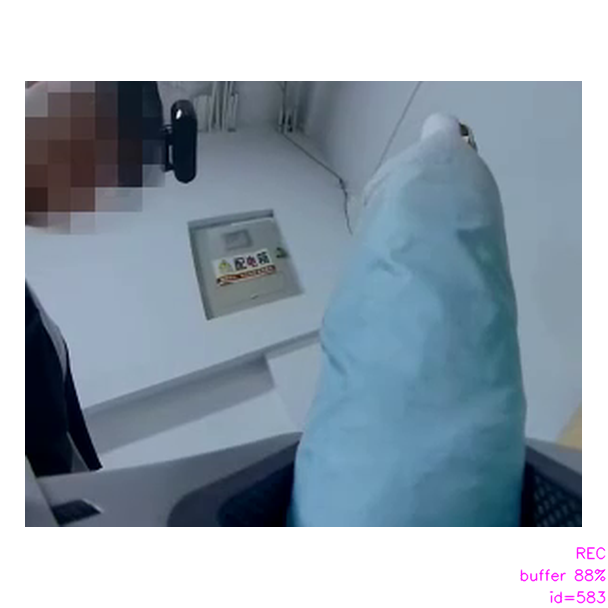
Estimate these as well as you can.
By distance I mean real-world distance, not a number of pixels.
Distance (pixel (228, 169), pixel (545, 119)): 167 cm
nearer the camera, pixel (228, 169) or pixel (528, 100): pixel (528, 100)
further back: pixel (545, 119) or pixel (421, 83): pixel (421, 83)
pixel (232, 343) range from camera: 125 cm
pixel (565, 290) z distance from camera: 63 cm
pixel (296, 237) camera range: 156 cm
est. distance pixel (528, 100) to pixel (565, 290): 63 cm
